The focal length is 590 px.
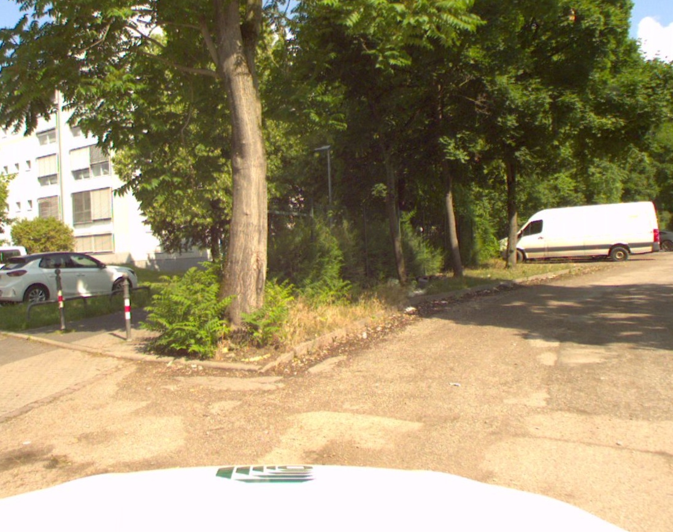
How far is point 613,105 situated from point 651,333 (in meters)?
12.2

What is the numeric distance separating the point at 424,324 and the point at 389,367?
10.7 ft

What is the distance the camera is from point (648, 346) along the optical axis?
808 centimetres

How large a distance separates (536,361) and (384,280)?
22.4ft

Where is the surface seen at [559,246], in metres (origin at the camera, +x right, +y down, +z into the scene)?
(10.21, -0.94, 29.87)

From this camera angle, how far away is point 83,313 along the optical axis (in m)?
12.4

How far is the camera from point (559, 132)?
1943cm

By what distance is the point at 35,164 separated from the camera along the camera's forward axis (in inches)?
1688

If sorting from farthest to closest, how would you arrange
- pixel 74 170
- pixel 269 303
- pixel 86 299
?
pixel 74 170 → pixel 86 299 → pixel 269 303

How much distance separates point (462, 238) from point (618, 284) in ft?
33.4

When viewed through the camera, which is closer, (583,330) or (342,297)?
(583,330)

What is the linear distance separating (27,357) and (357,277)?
7.30 metres

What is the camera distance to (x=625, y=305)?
11.9 meters

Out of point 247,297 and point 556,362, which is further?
point 247,297

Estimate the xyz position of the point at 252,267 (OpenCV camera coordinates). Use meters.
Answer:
(-1.20, 0.01, 8.05)

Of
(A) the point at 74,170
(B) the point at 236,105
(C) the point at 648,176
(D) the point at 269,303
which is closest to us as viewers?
(B) the point at 236,105

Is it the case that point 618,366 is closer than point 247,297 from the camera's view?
Yes

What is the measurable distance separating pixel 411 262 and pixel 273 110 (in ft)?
27.3

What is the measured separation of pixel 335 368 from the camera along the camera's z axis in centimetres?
702

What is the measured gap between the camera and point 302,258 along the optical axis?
10951mm

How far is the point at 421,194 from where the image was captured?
99.3 ft

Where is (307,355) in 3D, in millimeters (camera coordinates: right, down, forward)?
(-434, 1125, 7687)

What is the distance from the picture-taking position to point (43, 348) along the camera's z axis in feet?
28.4
